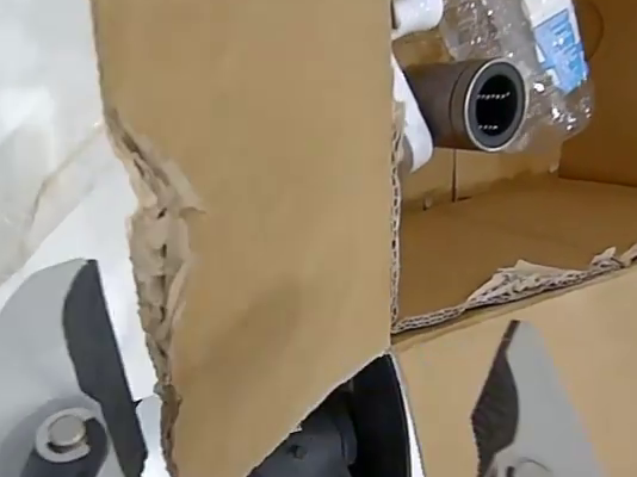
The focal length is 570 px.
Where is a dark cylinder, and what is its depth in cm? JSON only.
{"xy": [469, 100], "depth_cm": 29.8}
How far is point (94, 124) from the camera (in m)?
0.297
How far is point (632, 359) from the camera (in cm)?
27.0
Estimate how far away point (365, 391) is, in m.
0.916
